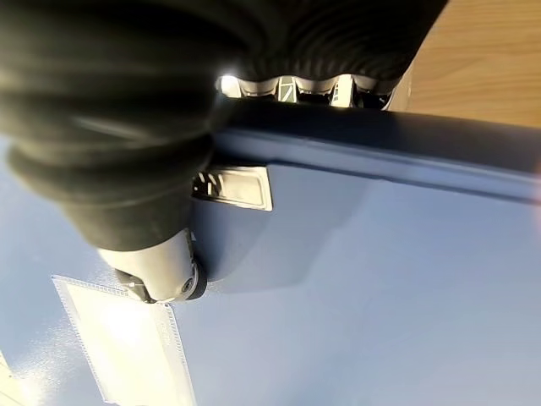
Let me check the distance from the surface at (461,257) to the surface at (391,141). Use a full sentence. The surface at (391,141) lies at a distance from the surface at (461,257) of about 44 mm.
Please verify whether the lens is less than 160 mm from the surface at (461,257). yep
i need the depth for the surface at (159,147)
Use a full sentence. From the lens, the surface at (159,147) is about 60 mm away.
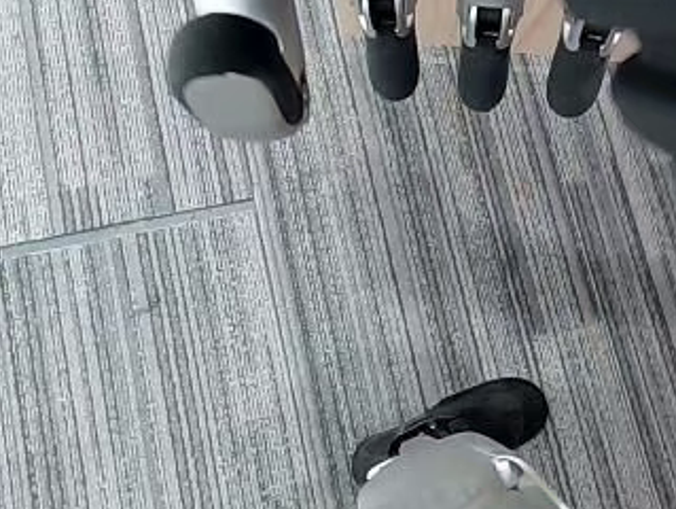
Let me check the distance from the surface at (293,145) to the surface at (123,348). Use a full sentence. The surface at (123,348) lies at a distance from the surface at (293,145) of about 244 mm.
Please verify whether the lens is less than 2000 mm from the surface at (579,227). yep
i need the depth for the surface at (183,121)
Use a full sentence. From the lens, the surface at (183,121) is about 681 mm away.
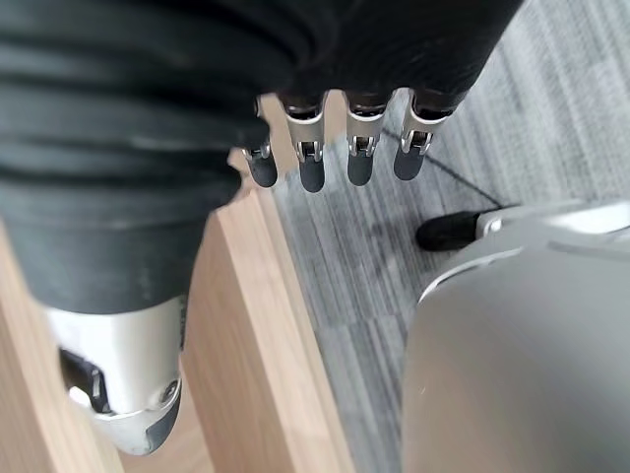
Let me check the distance from the surface at (491,39) to the surface at (295,291). Use a full sentence. The surface at (295,291) lies at a distance from the surface at (491,39) of about 639 mm.
Please verify whether the lens is less than 1000 mm from the surface at (354,295). yep
i need the depth for the surface at (186,113)
Use a full sentence. From the lens, the surface at (186,113) is about 46 mm away.
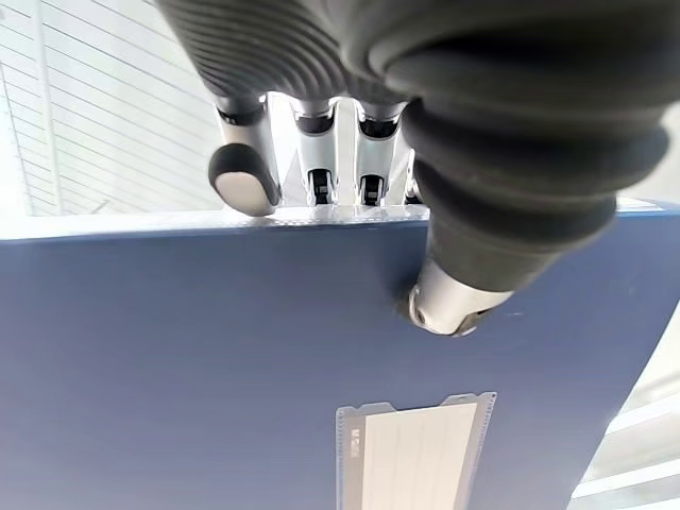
Let me check the distance from the surface at (404,419) to the surface at (629,68). Use a full sentence. The surface at (629,68) lies at a distance from the surface at (404,419) of about 171 mm.
Please verify whether the lens is less than 300 mm from the surface at (181,352). yep
i need the depth for the surface at (581,252)
Use a full sentence. From the lens, the surface at (581,252) is about 149 mm away.
